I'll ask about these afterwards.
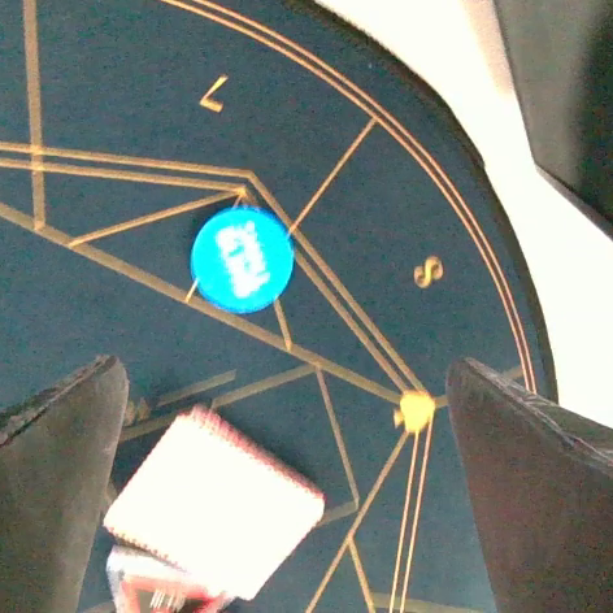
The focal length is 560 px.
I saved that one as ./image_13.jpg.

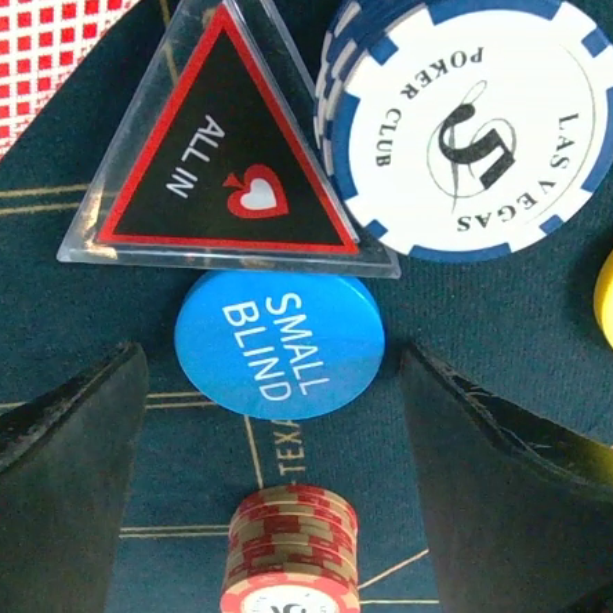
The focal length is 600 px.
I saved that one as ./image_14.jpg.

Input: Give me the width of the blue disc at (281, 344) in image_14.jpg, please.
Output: I'd say 0.050 meters.
